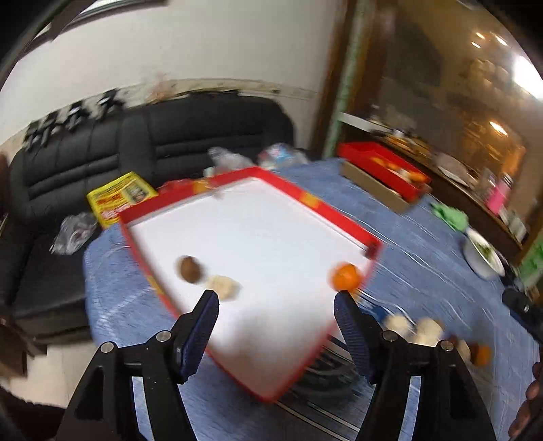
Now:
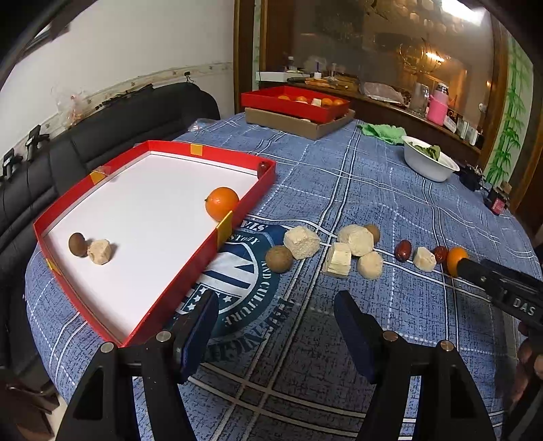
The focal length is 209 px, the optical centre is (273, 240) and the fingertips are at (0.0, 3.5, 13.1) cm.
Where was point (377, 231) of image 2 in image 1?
[443, 326]
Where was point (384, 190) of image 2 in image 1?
[447, 285]
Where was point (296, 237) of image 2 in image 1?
[397, 323]
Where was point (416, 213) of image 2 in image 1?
[465, 311]
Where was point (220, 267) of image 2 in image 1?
[340, 335]
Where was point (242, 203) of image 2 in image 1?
[360, 281]
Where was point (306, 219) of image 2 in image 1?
[399, 305]
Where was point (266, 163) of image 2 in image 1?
[376, 243]
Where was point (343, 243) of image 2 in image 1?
[423, 334]
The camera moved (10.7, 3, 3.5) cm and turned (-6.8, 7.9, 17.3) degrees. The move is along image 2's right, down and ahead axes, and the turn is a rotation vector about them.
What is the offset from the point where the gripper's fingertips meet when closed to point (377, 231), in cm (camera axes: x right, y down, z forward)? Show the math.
Same point in image 1: (443, 326)
Lens distortion: too large to triangulate
Estimated depth ≈ 18.6 cm
Right of the camera ≈ 10.2 cm
Down from the camera ≈ -0.9 cm
Offset = (right, down, depth) − fingertips = (10.2, -0.9, 18.6) − (0.0, 3.5, 13.1) = (10.2, -4.4, 5.5) cm
Between the fingers? no
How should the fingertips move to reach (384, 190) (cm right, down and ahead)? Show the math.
Same point in image 1: (447, 285)
Lens distortion: too large to triangulate
Estimated depth ≈ 27.2 cm
Right of the camera ≈ 16.5 cm
Down from the camera ≈ -7.4 cm
Offset = (right, down, depth) − fingertips = (16.5, -7.4, 27.2) − (0.0, 3.5, 13.1) = (16.5, -10.9, 14.1) cm
Between the fingers? no
